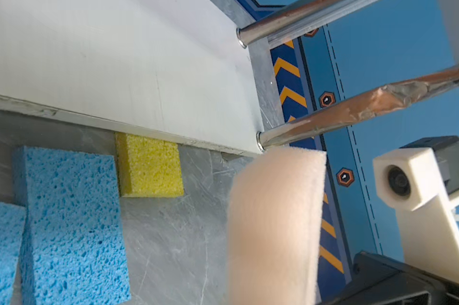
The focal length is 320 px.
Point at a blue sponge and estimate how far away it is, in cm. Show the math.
Pixel: (66, 185)
Edges: (23, 240), (122, 233)
Apparent size = √((122 − 23)² + (240 − 233)²) = 99 px
Real size ≈ 7.3 cm
Distance from the camera = focal length × real size / apparent size = 320 × 7.3 / 99 = 23.6 cm
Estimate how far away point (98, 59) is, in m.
0.244
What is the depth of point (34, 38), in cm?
20.2
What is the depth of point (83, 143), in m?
0.289
